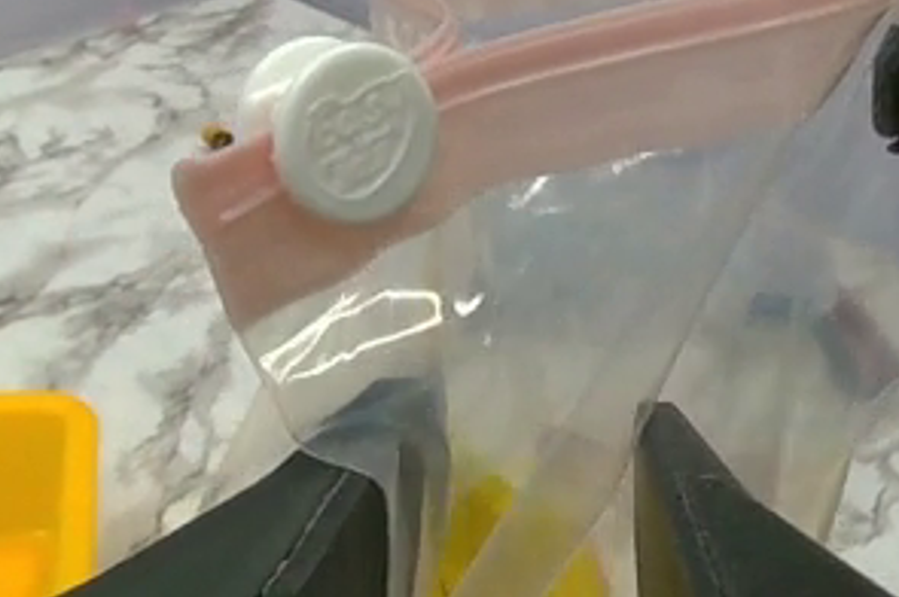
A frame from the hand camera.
What is the distance between the camera and the white slider located at (348, 126)?
(A) 153 mm (B) 70 mm (C) 47 mm (D) 104 mm
Answer:
(D)
width of the white slider located at (348, 126)?
(A) 17 mm (B) 28 mm (C) 82 mm (D) 48 mm
Answer:
(A)
